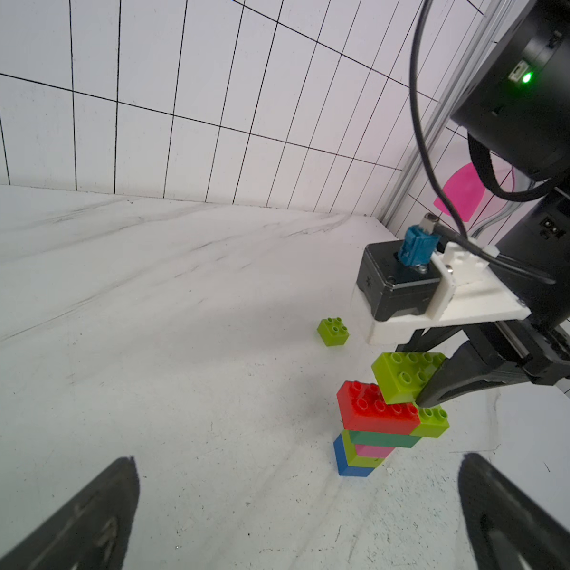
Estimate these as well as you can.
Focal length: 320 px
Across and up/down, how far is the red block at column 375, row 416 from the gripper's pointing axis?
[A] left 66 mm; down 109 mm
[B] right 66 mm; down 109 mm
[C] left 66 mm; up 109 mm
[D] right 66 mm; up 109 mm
[B]
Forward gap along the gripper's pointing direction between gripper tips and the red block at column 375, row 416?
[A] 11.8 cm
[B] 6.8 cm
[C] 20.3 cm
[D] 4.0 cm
[A]
